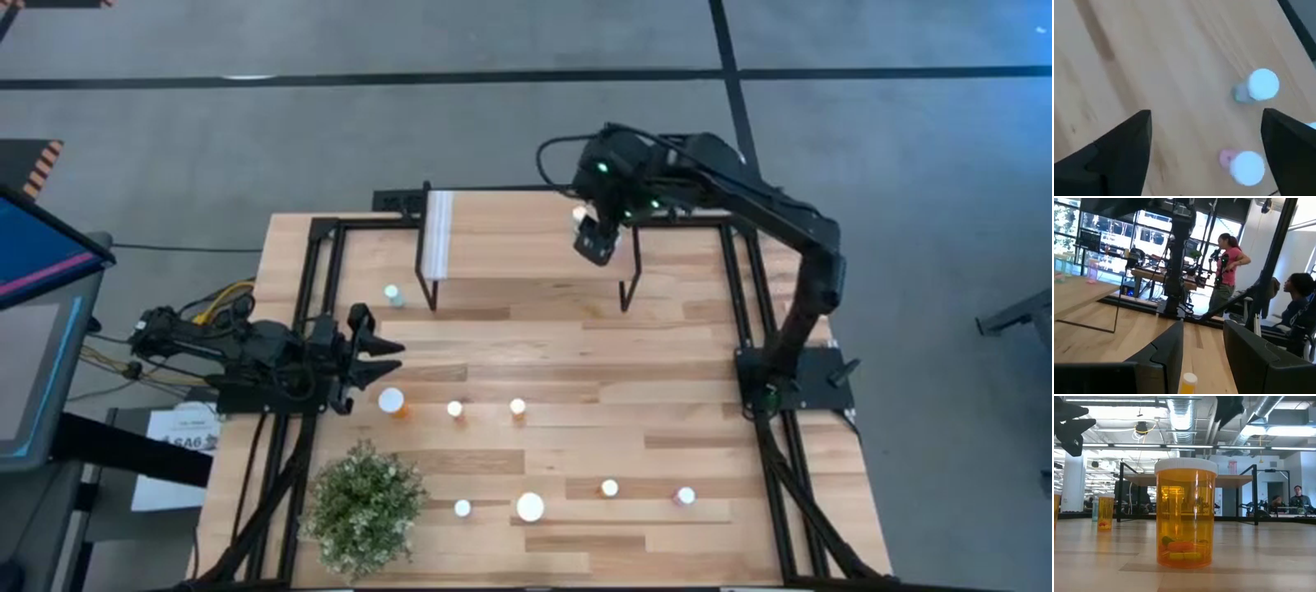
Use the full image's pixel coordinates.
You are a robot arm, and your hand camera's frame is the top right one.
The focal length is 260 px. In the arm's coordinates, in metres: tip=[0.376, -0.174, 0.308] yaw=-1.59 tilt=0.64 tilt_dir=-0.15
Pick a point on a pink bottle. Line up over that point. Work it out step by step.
Pink bottle: pixel (1243, 166)
Spot straight below the gripper: (1178, 137)
Error right in the image ≈ 0.047 m
Error up in the image ≈ -0.025 m
Image right, in the arm's axes = (cos(yaw), sin(yaw)) = (cos(-1.59), sin(-1.59)) = (-0.019, -1.000)
Image up, in the arm's axes = (-sin(yaw), cos(yaw)) = (1.000, -0.019)
Move = error right · image right + error up · image up = 0.047 · (-0.019, -1.000) + (-0.025) · (1.000, -0.019) = (-0.026, -0.047) m
Goal = tip + move = (0.376, -0.174) + (-0.026, -0.047) = (0.350, -0.221) m
Length of the move = √((-0.026)² + (-0.047)²) = 0.054 m
Lined up to begin with (within 0.02 m)? 0.054 ≥ 0.02, so no
